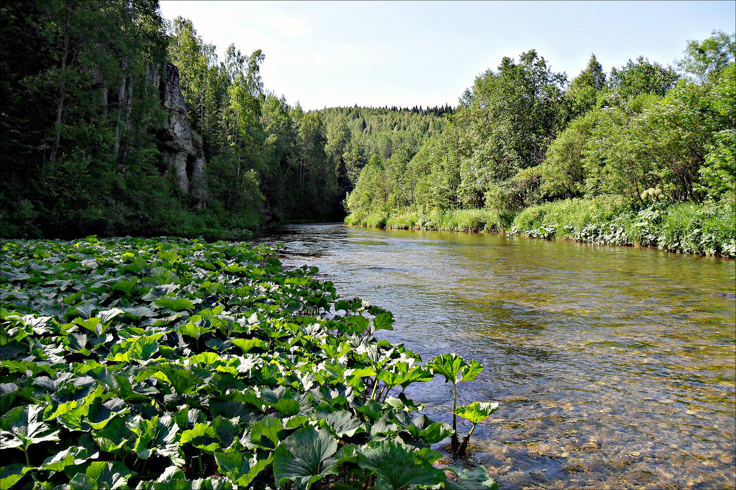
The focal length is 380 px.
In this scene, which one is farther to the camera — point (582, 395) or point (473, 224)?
point (473, 224)

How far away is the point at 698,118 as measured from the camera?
15.6m

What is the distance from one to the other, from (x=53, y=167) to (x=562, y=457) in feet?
55.1

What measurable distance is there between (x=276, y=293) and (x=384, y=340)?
2.15 m

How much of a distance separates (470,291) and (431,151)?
43276mm

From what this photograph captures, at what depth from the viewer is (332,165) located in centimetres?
7194

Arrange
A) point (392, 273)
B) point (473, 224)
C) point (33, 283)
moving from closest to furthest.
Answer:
point (33, 283)
point (392, 273)
point (473, 224)

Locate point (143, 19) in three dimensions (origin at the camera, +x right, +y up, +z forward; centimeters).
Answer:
(-1236, 1243, 2105)

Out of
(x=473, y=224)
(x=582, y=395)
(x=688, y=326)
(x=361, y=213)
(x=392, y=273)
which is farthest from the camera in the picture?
(x=361, y=213)

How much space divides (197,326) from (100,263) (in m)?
3.81

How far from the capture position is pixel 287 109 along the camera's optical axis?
205ft

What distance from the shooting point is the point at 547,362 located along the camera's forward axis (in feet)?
13.8

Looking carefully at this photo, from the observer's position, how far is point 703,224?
1350 cm

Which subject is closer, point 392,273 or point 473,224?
point 392,273

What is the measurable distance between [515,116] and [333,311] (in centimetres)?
3603

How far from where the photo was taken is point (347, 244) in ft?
65.9

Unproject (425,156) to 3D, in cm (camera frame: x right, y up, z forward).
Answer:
(761, 1176, 5078)

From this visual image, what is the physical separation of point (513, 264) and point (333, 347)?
10228mm

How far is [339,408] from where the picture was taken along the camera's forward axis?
2.20 meters

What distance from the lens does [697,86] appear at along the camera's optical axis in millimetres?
16391

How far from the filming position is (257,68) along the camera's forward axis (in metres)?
38.5

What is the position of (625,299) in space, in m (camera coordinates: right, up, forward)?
(4.73, -1.01, 7.04)

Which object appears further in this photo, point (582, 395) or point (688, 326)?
point (688, 326)
